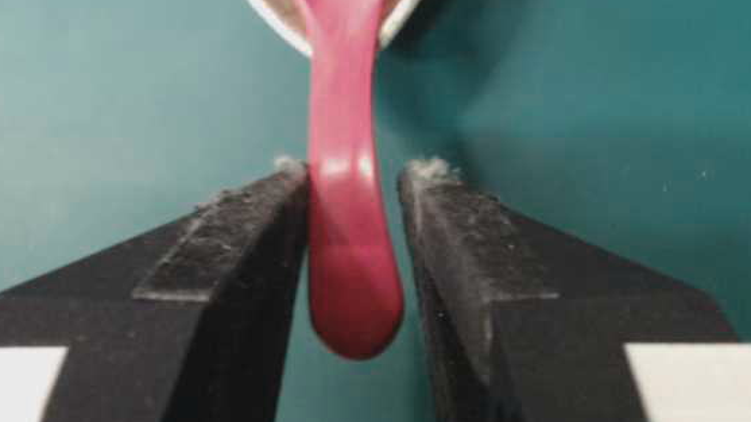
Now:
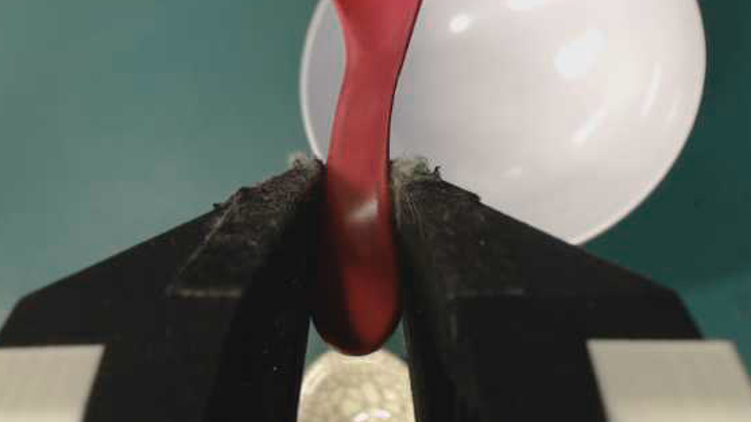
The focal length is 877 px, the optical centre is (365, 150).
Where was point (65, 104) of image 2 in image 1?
out of view
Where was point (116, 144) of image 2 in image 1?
out of view
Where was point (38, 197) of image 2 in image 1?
out of view
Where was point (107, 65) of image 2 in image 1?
out of view
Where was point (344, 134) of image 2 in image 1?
moved
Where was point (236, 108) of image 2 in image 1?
out of view
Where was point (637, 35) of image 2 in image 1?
out of view
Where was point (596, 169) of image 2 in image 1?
out of view
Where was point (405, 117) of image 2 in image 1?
out of view
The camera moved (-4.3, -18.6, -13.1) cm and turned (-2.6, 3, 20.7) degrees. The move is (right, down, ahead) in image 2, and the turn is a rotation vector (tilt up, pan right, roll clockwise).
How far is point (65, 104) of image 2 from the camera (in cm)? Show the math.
Match in image 1: out of view, so can't triangulate
Depth by eye ≈ 47.4 cm
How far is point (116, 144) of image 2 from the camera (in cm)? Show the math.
Match in image 1: out of view, so can't triangulate
Depth by eye ≈ 45.6 cm
